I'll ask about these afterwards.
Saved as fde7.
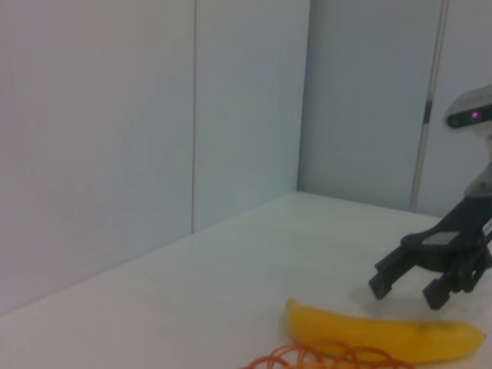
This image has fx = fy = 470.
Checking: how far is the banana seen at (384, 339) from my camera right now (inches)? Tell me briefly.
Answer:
Around 17.2 inches.
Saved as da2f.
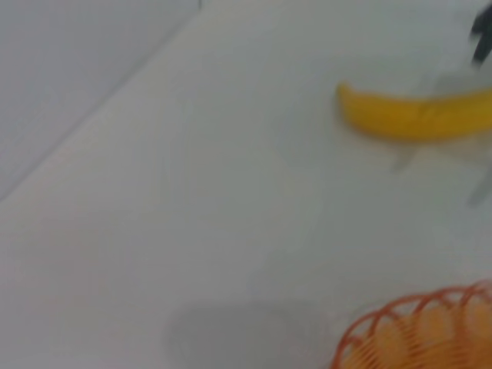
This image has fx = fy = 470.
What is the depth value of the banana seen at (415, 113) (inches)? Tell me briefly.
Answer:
The banana seen at (415, 113) sits about 17.4 inches away.
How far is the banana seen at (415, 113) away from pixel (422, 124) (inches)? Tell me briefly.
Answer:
It's about 0.5 inches.
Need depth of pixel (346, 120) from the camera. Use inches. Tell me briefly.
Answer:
The depth is 19.2 inches.
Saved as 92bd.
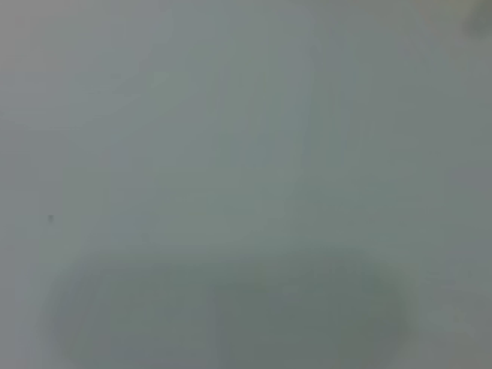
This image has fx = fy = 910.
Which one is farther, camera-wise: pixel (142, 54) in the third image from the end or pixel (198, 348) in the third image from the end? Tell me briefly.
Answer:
Pixel (142, 54) in the third image from the end sits farther back.
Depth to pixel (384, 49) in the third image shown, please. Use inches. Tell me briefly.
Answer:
Close to 14.4 inches.
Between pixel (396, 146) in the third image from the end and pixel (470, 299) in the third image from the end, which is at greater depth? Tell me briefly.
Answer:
Pixel (396, 146) in the third image from the end, I'd say.
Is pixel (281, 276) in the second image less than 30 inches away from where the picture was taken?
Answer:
Yes.
